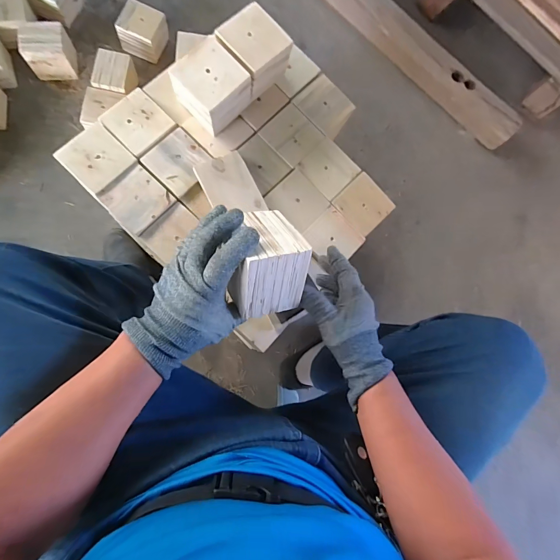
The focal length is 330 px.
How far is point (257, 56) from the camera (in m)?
0.525
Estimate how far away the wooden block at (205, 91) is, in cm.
54.3
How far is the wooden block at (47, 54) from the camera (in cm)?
80.6
